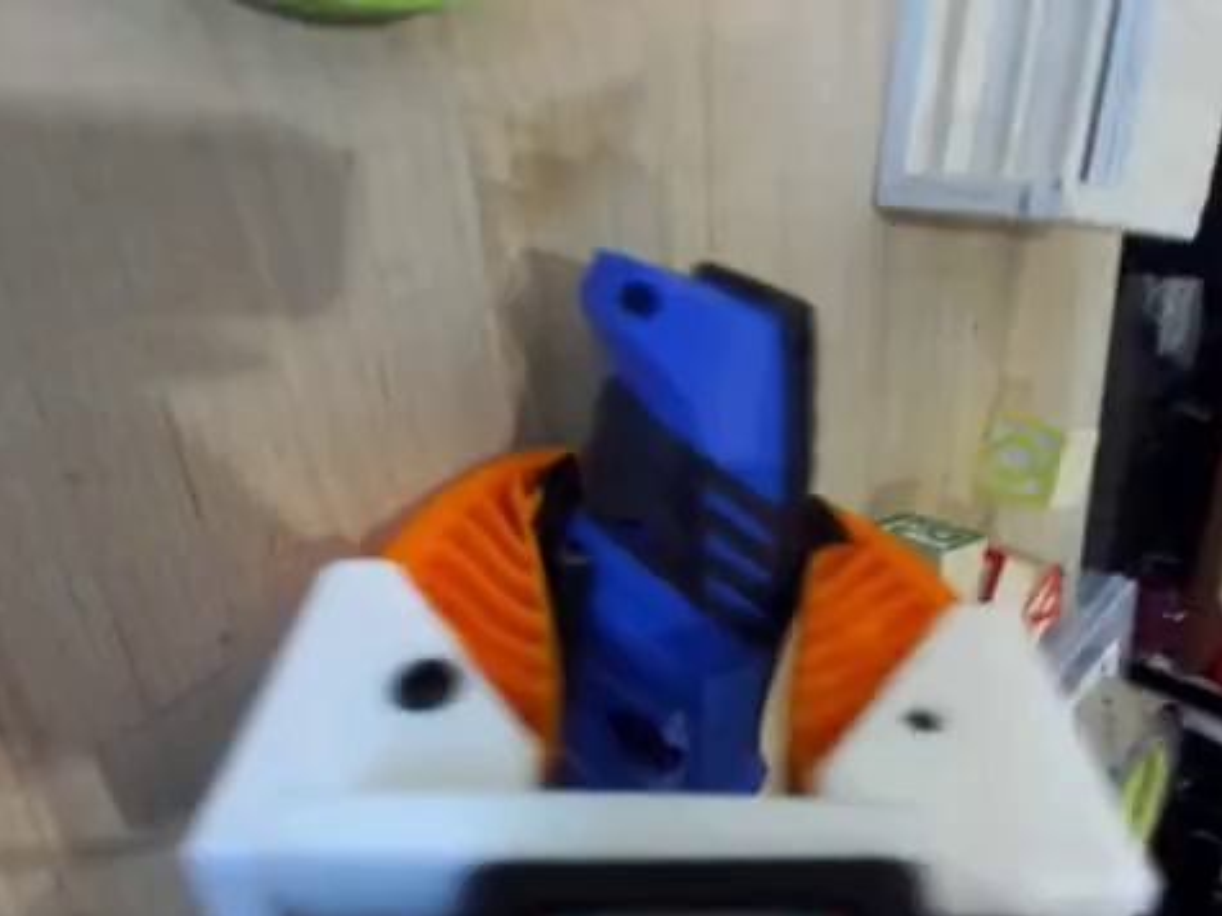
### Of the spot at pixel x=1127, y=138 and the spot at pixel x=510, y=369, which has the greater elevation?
the spot at pixel x=1127, y=138

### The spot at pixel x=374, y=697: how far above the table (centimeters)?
approximately 6.9 centimeters

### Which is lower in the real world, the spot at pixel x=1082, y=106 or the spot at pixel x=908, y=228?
the spot at pixel x=908, y=228

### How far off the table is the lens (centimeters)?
approximately 15.2 centimeters

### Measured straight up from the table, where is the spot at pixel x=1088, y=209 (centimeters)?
approximately 5.4 centimeters

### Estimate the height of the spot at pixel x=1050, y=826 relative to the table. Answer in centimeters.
approximately 12.5 centimeters

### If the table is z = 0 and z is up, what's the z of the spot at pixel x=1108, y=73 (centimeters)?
approximately 4.7 centimeters

